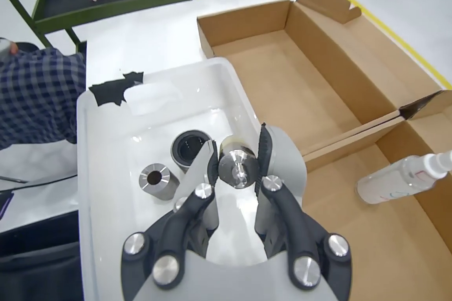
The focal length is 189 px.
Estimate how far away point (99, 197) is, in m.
0.204
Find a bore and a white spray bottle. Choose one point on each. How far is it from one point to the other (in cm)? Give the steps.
Bore: pixel (156, 180), depth ~ 24.1 cm
White spray bottle: pixel (409, 177), depth ~ 19.3 cm
Offset in the image plane ~ 29.3 cm
Depth offset = 24.1 - 19.3 = 4.8 cm
Total distance = sqrt(offset in the image plane**2 + depth offset**2) = sqrt(29.3**2 + 4.8**2) = 29.7 cm
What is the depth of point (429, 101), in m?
0.243
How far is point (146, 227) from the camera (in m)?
0.251
